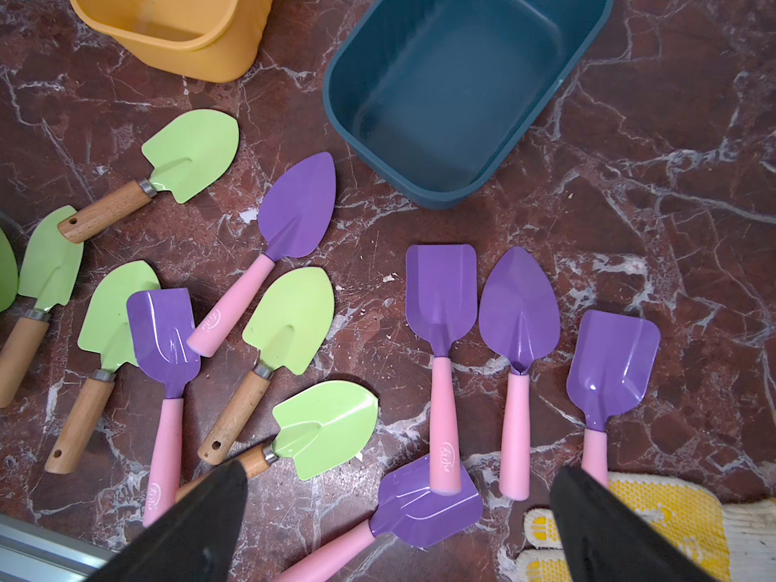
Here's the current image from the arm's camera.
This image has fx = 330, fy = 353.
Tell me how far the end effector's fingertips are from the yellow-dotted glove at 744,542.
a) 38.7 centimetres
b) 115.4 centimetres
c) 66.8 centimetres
a) 38.7 centimetres
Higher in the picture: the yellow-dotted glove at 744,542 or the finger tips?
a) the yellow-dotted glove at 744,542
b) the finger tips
b) the finger tips
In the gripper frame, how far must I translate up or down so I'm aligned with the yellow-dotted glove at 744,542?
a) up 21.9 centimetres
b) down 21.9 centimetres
b) down 21.9 centimetres
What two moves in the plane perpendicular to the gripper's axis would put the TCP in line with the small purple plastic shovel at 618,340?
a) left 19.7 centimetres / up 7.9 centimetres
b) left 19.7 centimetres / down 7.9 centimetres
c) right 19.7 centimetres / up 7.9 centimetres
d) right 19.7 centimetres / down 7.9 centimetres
d) right 19.7 centimetres / down 7.9 centimetres
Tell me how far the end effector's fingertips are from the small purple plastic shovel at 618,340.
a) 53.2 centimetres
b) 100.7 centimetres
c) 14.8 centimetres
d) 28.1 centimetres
d) 28.1 centimetres
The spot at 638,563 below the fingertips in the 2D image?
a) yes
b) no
a) yes
